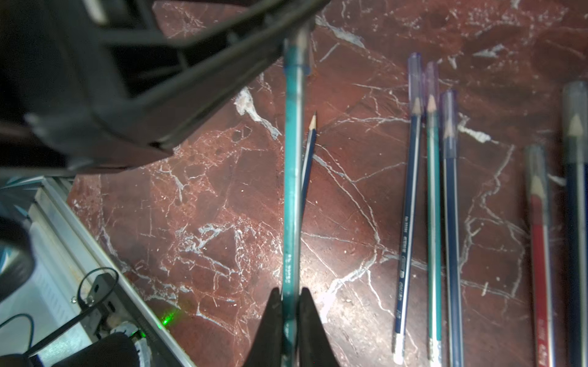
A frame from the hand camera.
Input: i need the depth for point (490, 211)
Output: 5.6 inches.
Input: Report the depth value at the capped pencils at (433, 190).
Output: 5.9 inches.
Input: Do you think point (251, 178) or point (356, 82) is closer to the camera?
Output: Point (356, 82).
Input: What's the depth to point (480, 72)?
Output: 5.9 inches.
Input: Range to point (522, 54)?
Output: 5.6 inches.
